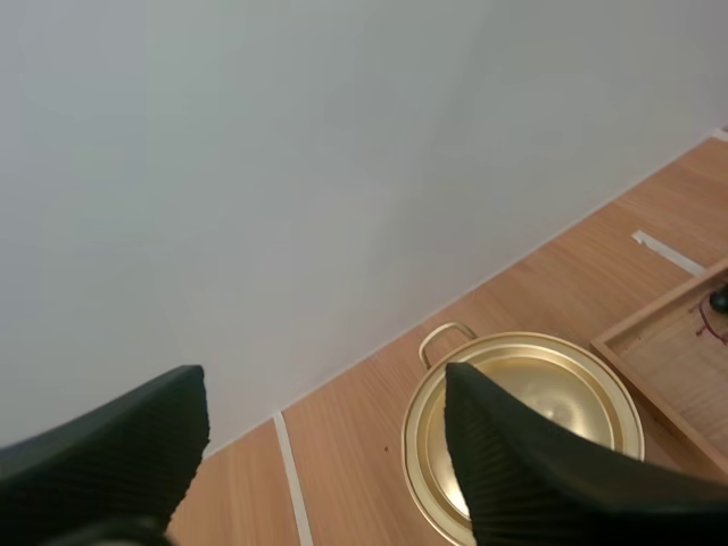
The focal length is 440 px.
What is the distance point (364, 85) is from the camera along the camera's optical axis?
352 millimetres

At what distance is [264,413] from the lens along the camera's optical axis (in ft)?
1.73

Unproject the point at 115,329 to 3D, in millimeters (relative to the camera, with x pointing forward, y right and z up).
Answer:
(398, -233, -52)

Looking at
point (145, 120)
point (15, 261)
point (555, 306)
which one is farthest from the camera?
point (555, 306)

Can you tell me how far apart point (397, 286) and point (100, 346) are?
11.57 inches

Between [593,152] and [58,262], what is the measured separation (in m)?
0.52

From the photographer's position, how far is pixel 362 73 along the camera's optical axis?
0.35 meters

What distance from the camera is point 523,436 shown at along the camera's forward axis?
7.6cm

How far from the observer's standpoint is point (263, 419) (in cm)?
53.3

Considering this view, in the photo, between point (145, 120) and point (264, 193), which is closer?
point (145, 120)

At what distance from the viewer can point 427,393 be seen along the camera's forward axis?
1.225ft

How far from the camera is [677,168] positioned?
506 millimetres

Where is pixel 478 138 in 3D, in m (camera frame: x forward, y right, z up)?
(0.414, 0.099, 0.125)

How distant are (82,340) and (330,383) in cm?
25.9

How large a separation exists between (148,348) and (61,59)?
254 millimetres

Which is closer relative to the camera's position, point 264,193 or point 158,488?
point 158,488

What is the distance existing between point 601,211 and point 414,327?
10.18 inches

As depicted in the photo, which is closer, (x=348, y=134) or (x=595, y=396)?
(x=595, y=396)

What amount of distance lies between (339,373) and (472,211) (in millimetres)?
245

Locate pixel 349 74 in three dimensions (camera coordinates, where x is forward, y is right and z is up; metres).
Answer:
(0.343, -0.017, 0.154)

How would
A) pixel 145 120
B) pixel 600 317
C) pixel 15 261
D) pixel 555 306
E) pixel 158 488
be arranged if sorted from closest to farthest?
pixel 158 488, pixel 145 120, pixel 15 261, pixel 600 317, pixel 555 306

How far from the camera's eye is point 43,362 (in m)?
0.39

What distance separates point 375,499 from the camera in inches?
16.08
